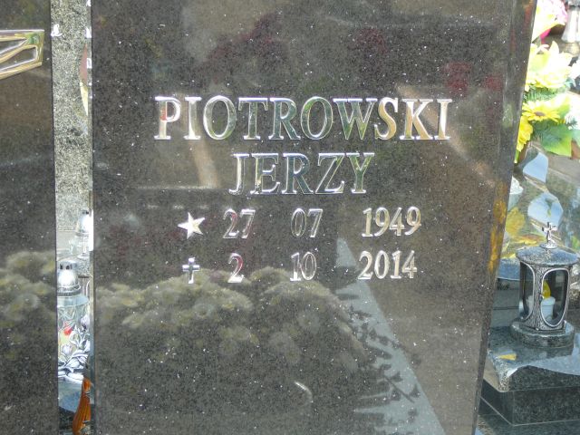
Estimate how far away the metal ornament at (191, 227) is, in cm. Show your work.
Edges: (178, 226), (204, 218)
Real size ≈ 4.1 cm
Size in the image = √((204 - 178)² + (226 - 218)²) = 27 px
Focal length ≈ 1370 px
Distance from the camera = focal length × real size / size in the image = 1370 × 4.1 / 27 = 208.0 cm
